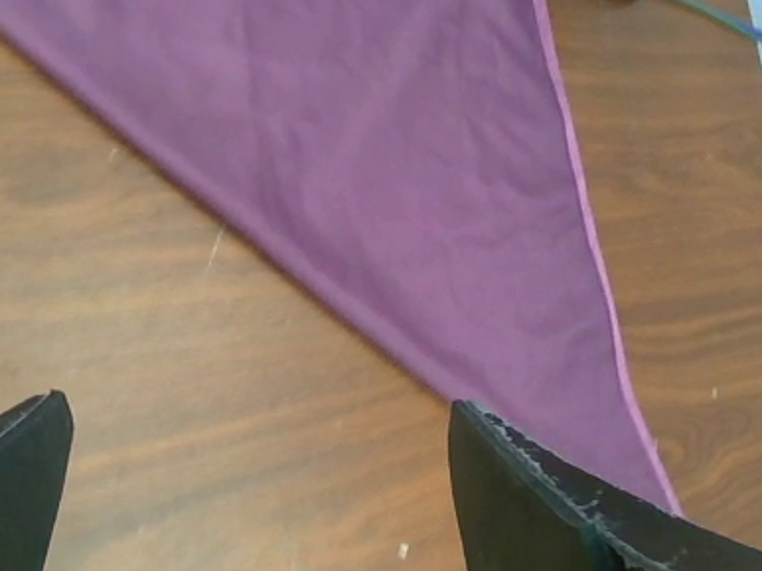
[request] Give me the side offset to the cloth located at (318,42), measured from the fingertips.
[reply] 22 mm right.
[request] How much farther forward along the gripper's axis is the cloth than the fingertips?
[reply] Around 322 mm.
